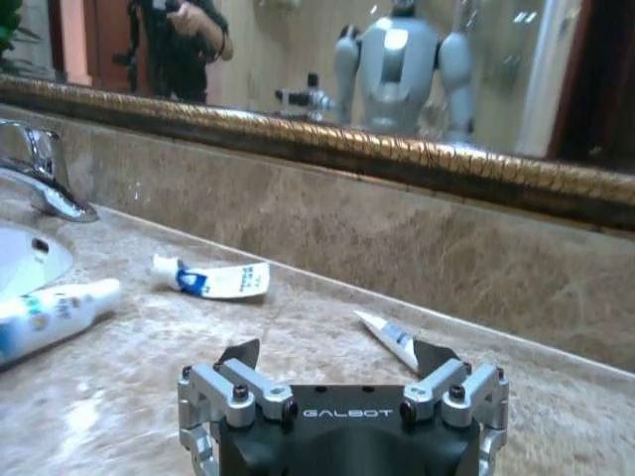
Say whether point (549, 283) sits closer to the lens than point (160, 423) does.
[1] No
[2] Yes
[1]

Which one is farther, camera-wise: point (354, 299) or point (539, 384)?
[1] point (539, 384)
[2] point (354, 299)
[2]

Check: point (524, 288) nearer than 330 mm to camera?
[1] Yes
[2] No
[2]

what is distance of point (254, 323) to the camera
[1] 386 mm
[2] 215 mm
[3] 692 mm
[1]

